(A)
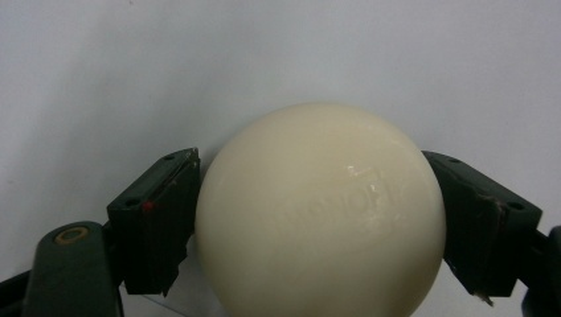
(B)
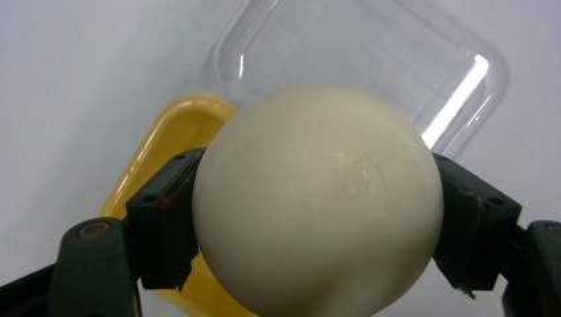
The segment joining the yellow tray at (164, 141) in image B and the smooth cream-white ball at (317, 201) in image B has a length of ten centimetres.
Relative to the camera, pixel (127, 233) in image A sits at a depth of six centimetres.
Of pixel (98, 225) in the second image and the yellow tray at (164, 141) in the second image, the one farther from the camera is the yellow tray at (164, 141) in the second image.
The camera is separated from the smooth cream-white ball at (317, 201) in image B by seven centimetres.
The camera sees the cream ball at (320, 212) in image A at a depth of seven centimetres.
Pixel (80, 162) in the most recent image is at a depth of seventeen centimetres.
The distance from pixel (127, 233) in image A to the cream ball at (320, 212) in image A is four centimetres.
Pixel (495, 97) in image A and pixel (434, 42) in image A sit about three centimetres from each other.
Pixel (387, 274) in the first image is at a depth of seven centimetres.
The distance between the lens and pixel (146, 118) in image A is eleven centimetres.
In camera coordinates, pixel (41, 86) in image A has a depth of eleven centimetres.
